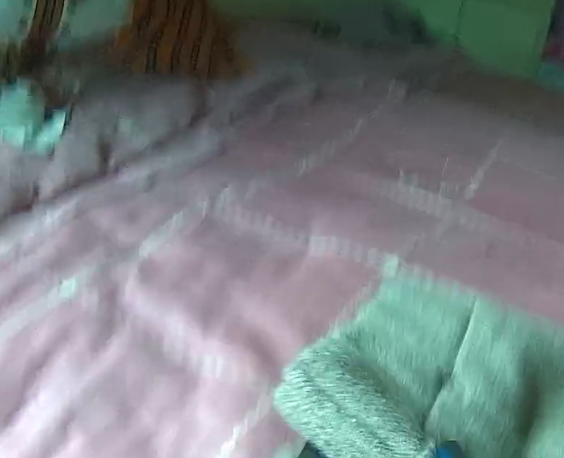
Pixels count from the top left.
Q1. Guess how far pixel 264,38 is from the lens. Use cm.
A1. Looks like 81 centimeters.

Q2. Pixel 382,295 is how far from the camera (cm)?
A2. Close to 24 centimeters.

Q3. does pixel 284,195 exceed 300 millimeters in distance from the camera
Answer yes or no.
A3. yes

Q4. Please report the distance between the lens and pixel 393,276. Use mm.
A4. 345 millimeters.

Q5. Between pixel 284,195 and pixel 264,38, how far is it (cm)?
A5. Best guess: 46 centimeters.

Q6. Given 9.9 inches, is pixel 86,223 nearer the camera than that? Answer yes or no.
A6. no

